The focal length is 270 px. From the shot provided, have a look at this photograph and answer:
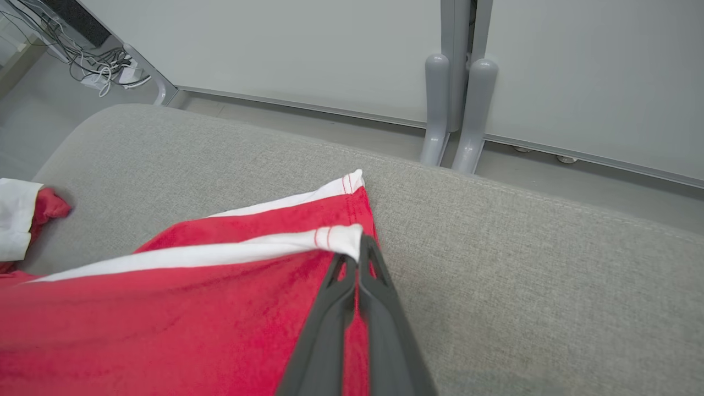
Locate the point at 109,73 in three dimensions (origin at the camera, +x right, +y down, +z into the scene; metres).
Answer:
(-0.996, -0.507, 1.083)

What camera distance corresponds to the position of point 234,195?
0.256 m

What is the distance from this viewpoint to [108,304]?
0.199 meters

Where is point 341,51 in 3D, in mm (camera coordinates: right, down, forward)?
(-16, -257, 478)

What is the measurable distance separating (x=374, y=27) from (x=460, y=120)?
0.207 m

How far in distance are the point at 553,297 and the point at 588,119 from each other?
0.331m

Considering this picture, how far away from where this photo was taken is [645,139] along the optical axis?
1.145ft

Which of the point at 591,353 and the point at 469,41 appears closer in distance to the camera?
the point at 591,353

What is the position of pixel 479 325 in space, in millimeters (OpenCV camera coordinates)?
(81, 81, 169)

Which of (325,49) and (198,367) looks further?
(325,49)

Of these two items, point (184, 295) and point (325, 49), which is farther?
point (325, 49)

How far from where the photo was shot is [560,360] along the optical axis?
0.503 feet

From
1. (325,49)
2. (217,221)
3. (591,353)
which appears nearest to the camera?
(591,353)

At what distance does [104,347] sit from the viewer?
0.192m

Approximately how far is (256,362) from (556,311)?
189mm

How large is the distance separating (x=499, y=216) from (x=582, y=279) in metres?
0.065

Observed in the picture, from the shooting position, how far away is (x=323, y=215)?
0.221 metres

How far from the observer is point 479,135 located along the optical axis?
0.476 m

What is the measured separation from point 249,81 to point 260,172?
529mm

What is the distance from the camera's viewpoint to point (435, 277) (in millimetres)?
187

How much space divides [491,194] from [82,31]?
1769 mm

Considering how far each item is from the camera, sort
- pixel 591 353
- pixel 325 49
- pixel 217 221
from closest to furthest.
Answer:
pixel 591 353 < pixel 217 221 < pixel 325 49

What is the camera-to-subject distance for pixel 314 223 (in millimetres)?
219
